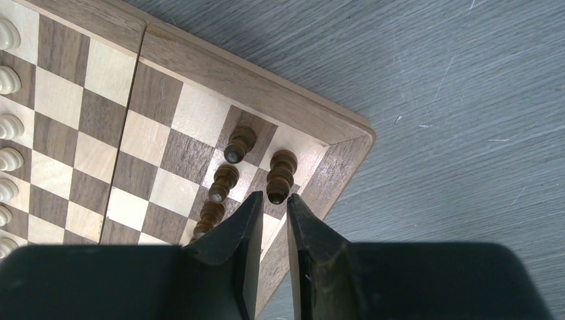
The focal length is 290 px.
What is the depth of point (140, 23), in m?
0.154
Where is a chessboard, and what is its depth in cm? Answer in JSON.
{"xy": [134, 100], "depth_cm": 17.3}
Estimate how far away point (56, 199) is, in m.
0.213
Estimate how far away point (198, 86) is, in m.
0.165
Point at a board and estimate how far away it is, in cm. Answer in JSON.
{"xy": [73, 59], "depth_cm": 16.6}
